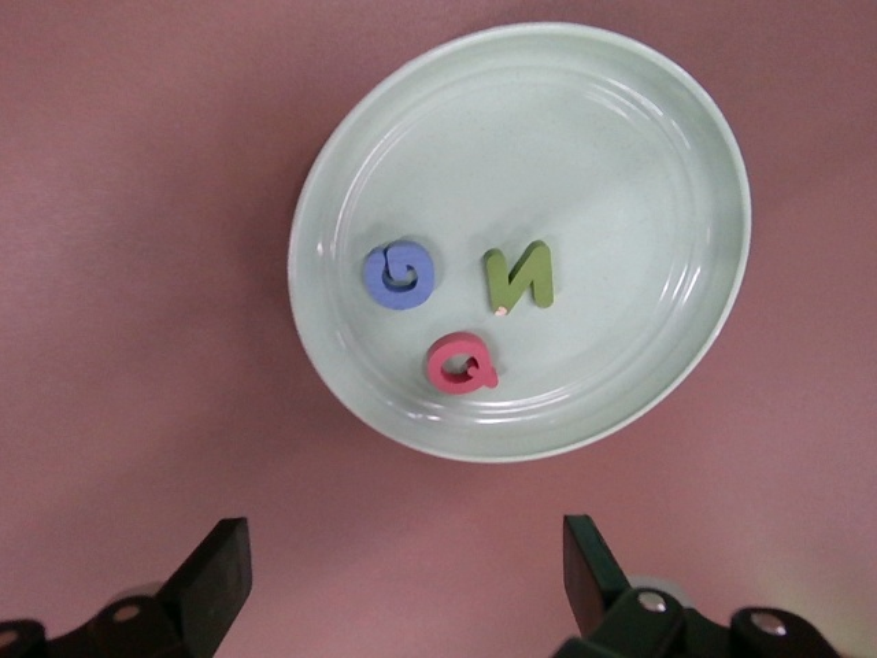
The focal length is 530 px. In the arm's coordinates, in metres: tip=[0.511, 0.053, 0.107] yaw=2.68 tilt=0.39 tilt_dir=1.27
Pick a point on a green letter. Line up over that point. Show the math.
Green letter: at (530, 270)
Where the gripper would land: (401, 347)
Error right in the image ≈ 0.060 m
Error up in the image ≈ 0.040 m
Image right, in the arm's axes = (cos(yaw), sin(yaw)) = (cos(2.68), sin(2.68)) = (-0.895, 0.445)
Image up, in the arm's axes = (-sin(yaw), cos(yaw)) = (-0.445, -0.895)
Move = error right × image right + error up × image up = 0.060 × (-0.895, 0.445) + 0.040 × (-0.445, -0.895) = (-0.071, -0.009) m
Goal = tip + move = (0.511, 0.053) + (-0.071, -0.009) = (0.440, 0.044) m
Distance to move = √((-0.071)² + (-0.009)²) = 0.072 m
Lined up already (within 0.02 m)? 0.072 ≥ 0.02, so no
